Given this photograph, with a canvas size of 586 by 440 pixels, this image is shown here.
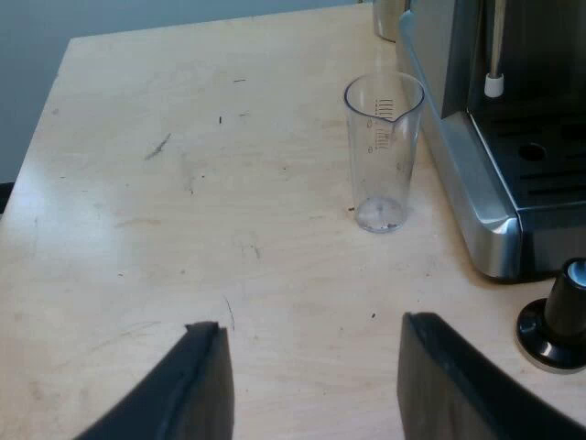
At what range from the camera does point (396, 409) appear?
1.106 ft

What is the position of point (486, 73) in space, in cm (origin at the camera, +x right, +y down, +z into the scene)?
(13.6, -11.7, 40.8)

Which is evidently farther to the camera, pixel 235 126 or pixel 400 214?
pixel 235 126

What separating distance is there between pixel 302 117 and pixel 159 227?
183 mm

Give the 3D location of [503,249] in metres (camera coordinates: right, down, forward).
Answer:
(0.131, 0.010, 0.362)

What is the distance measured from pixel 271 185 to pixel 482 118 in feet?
0.588

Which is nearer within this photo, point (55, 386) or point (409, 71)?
point (55, 386)

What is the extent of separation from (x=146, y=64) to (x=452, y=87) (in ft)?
1.220

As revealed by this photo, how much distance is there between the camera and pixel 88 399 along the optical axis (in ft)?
1.183

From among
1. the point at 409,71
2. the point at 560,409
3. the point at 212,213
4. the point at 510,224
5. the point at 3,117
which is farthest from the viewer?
the point at 3,117

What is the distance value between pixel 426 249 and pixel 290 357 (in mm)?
133

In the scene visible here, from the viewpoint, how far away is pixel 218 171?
502mm

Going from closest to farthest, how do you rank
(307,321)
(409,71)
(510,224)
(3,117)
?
(510,224) < (307,321) < (409,71) < (3,117)

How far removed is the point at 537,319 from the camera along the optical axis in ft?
1.159

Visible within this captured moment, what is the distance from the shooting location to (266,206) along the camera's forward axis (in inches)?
18.33

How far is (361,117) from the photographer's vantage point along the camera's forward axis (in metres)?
0.352

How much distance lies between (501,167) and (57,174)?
0.388m

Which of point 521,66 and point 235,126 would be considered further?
point 235,126

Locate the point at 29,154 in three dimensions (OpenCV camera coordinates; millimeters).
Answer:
(-263, -77, 543)

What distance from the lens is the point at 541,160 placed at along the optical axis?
0.391m

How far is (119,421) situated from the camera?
0.078 metres

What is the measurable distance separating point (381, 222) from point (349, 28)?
0.325 m

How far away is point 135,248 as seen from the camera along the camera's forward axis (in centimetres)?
44.6
